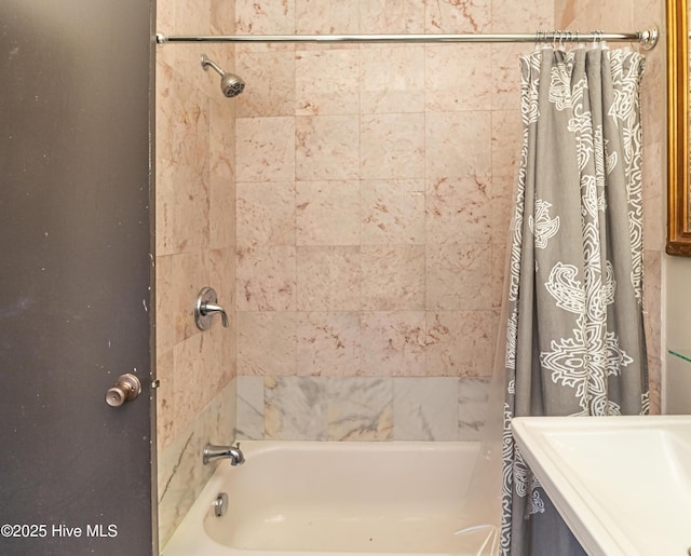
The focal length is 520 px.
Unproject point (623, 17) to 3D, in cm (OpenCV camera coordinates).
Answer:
(80, -75, 149)

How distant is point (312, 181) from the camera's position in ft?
6.91

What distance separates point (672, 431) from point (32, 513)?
136 centimetres

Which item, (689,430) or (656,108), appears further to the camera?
(656,108)

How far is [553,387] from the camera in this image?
4.14 feet

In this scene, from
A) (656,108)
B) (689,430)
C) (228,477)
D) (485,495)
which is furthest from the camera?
(228,477)

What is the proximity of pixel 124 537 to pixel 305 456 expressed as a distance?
3.41 feet

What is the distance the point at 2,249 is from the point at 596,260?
1.36m

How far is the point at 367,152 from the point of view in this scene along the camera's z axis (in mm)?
2088

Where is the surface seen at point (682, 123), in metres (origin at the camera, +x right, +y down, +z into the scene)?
(0.77, -0.35, 1.19)

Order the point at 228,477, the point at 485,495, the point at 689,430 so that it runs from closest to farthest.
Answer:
the point at 689,430 → the point at 485,495 → the point at 228,477

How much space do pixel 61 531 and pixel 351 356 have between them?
121cm

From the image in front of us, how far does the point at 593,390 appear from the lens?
4.16ft

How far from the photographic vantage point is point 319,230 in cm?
211

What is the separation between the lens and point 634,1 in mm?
1423

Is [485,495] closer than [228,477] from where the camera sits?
Yes

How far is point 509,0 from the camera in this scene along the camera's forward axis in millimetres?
2059

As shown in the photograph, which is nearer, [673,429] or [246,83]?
[673,429]

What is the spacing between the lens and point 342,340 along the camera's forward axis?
2.12 meters

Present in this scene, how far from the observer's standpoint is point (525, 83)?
1344 millimetres

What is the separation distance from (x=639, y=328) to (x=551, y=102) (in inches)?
24.2

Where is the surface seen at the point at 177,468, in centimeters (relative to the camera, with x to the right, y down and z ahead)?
(-49, 56, 152)

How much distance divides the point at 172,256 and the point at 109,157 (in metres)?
0.44
